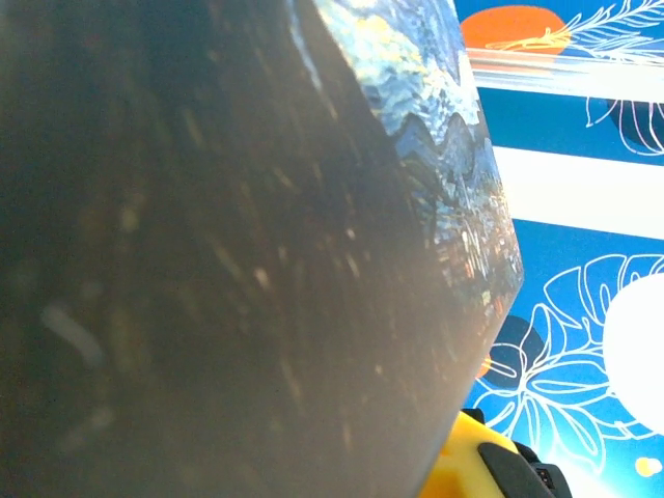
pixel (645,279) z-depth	60.8 cm
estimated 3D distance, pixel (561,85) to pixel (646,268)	31.1 cm
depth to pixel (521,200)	64.4 cm
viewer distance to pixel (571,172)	63.8 cm
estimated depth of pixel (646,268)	61.0 cm
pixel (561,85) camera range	64.3 cm
